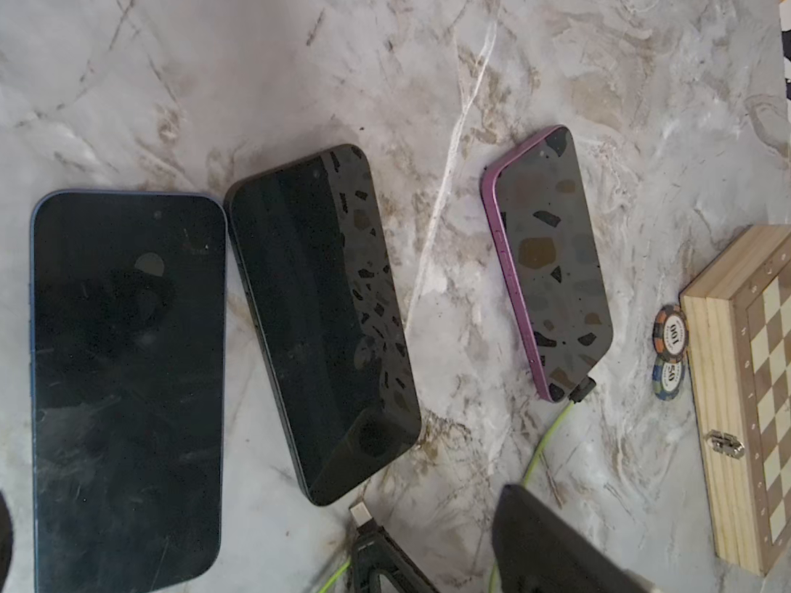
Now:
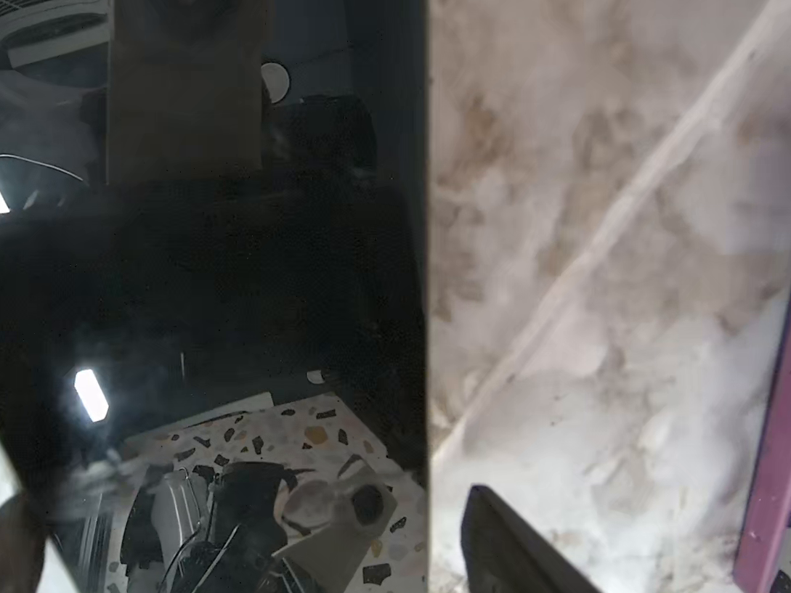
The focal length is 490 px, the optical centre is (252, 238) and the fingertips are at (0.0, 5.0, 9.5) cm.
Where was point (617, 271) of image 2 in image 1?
[439, 247]
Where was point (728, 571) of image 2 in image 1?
[535, 391]
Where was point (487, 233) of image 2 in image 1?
[396, 238]
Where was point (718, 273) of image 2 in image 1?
[470, 243]
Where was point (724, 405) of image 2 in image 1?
[495, 298]
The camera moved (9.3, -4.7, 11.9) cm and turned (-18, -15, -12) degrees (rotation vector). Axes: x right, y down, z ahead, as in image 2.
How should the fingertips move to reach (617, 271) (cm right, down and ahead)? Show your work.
In image 1: (439, 247)
Lens distortion: small
Corrected for the turn = (439, 247) rotated by (18, 15, 12) degrees = (627, 141)
Disparity in y = 141 - 271 = -130 px
Pixels from centre = 141 - 238 = -97 px
Depth = (focal length · move down - pixels from centre · move ahead) / disparity = (490 · (-4.7) - (-97) · 11.9) / (-130) = (-2303 - (-1154.3)) / (-130) = -1148.7 / (-130) = 8.8 cm
Right of the camera = (x - centre x) · depth / focal length = (617 - 252) · 8.8 / 490 = 6.6 cm
Down from the camera = (y - centre y) · depth / focal length = (271 - 238) · 8.8 / 490 = 0.6 cm
Offset = (right, down, depth) - fingertips = (6.6, 0.6, 8.8) - (0.0, 5.0, 9.5) = (6.6, -4.4, -0.7) cm
Between the fingers? no
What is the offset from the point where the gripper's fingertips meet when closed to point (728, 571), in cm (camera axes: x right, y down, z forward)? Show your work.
In image 1: (535, 391)
Lens distortion: small
Corrected for the turn = (535, 391) rotated by (18, 15, 12) degrees = (680, 323)
Disparity in y = 323 - 571 = -248 px
Pixels from centre = 323 - 238 = 85 px
Depth = (focal length · move down - pixels from centre · move ahead) / disparity = (490 · (-4.7) - 85 · 11.9) / (-248) = (-2303 - 1011.5) / (-248) = -3314.5 / (-248) = 13.4 cm
Right of the camera ≈ 13.1 cm
Down from the camera ≈ 8.6 cm
Offset = (right, down, depth) - fingertips = (13.1, 8.6, 13.4) - (0.0, 5.0, 9.5) = (13.1, 3.6, 3.9) cm
Between the fingers? no
